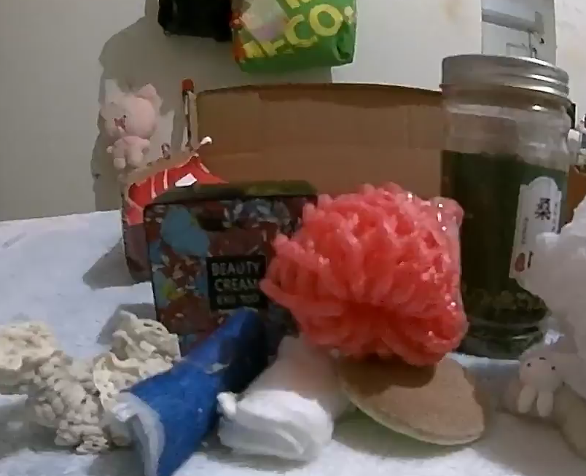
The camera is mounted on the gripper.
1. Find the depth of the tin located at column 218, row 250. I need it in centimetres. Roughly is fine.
17 cm.
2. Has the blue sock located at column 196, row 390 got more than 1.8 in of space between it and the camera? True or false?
True.
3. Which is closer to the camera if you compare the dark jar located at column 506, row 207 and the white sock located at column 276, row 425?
The white sock.
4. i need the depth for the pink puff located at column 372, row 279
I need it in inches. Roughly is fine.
4 in.
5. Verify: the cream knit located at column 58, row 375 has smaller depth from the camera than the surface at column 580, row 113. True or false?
True.
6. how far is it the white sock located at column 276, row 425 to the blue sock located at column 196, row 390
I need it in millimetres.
24 mm.
